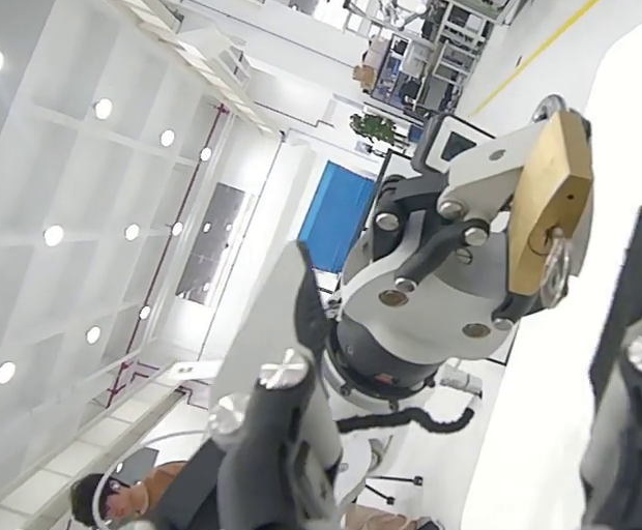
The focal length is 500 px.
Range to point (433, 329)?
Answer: 20 centimetres
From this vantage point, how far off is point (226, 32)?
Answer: 533 centimetres
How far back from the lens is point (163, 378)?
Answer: 685 centimetres
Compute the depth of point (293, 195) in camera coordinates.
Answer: 675 centimetres
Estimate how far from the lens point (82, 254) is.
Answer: 564 centimetres
